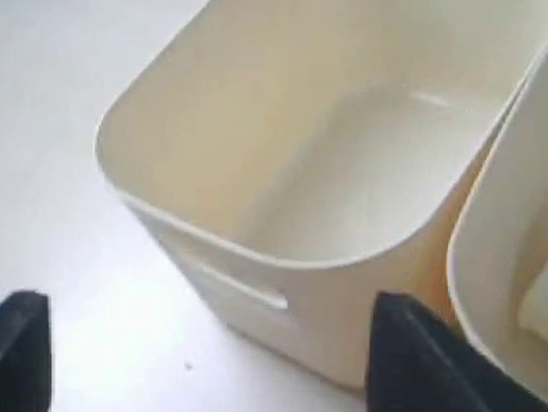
The point at (421,321) is at a depth of one hundred nine millimetres.
In this image, the point at (80,239) is behind the point at (534,175) by roughly one hundred seventy-three millimetres.
For the point at (425,381) versus the point at (391,53), closer to the camera is the point at (425,381).
Comparing the point at (480,331) and the point at (275,405), the more distant object is the point at (275,405).
